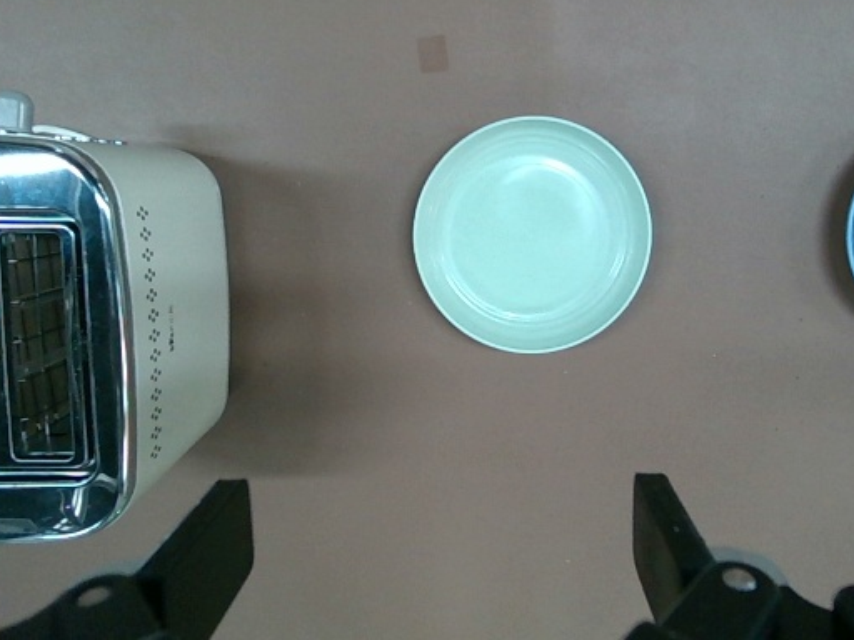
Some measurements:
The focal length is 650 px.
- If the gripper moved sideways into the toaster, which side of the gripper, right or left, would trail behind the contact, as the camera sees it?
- right
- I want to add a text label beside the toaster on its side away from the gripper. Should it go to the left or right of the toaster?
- left
